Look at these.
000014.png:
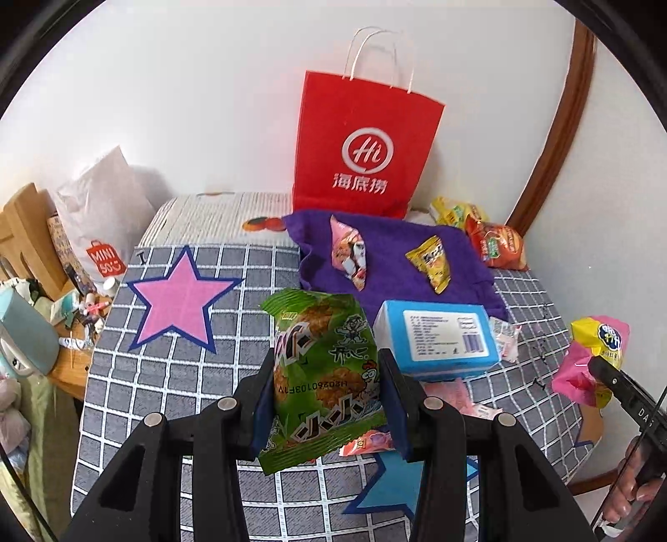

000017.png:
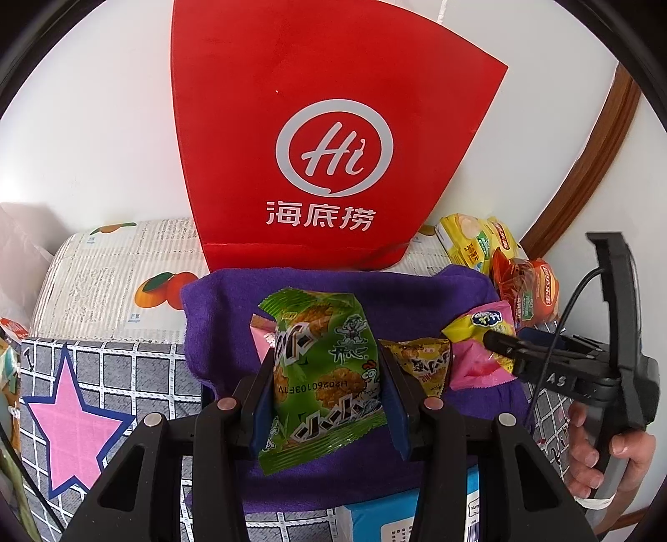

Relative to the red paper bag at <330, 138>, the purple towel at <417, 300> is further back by 13.0 cm.
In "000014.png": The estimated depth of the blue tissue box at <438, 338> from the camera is 27.3 cm.
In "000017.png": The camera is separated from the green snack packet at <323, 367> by 9.2 cm.
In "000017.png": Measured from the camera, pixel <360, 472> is 18.1 cm away.
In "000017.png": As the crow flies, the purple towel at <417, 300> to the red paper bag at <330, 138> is 20.1 cm.
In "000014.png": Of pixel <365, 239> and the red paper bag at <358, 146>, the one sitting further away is pixel <365, 239>.
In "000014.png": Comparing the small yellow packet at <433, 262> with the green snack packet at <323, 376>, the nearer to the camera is the green snack packet.
